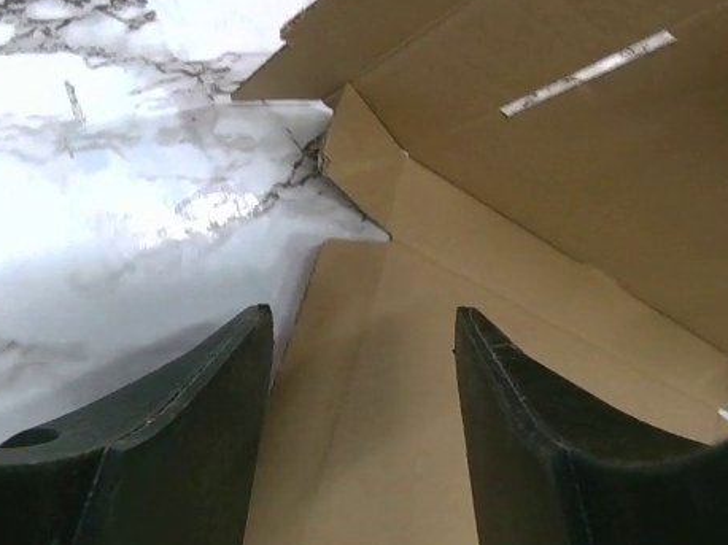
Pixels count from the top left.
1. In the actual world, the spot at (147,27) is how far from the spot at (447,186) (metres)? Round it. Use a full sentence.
Measured point to point, the spot at (147,27) and the spot at (447,186) are 0.10 metres apart.
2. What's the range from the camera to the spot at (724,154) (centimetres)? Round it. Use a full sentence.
The spot at (724,154) appears at a camera distance of 15 centimetres.
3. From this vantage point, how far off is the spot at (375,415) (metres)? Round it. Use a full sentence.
From the lens, the spot at (375,415) is about 0.19 metres away.
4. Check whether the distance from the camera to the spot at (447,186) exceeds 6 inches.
yes
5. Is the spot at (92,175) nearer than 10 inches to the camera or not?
yes
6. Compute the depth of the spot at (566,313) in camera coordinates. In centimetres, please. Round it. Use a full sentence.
Along the camera's viewing axis, the spot at (566,313) is 23 centimetres out.
